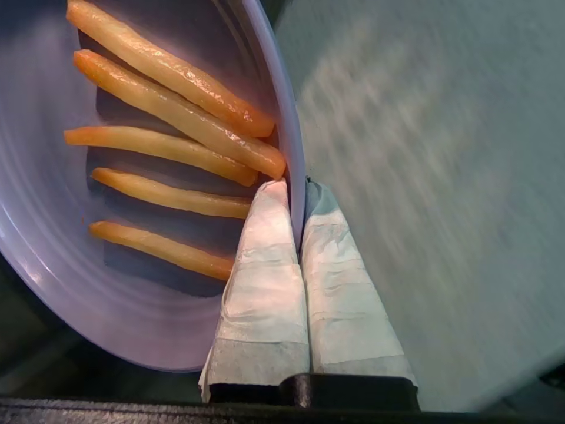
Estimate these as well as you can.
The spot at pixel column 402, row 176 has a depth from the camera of 238 millimeters.
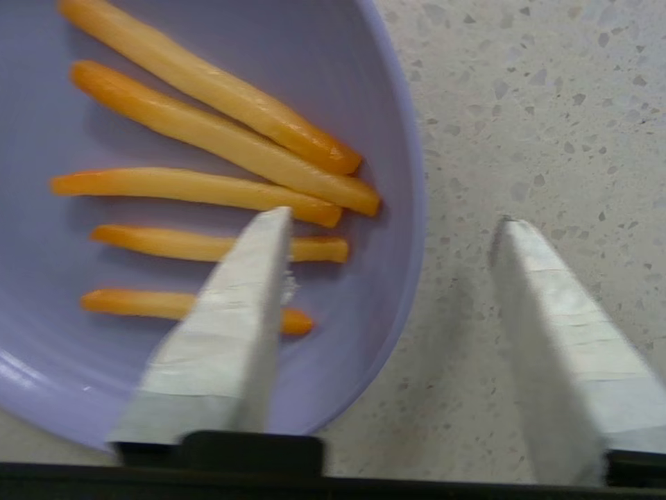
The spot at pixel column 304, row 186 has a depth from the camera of 138 millimeters.
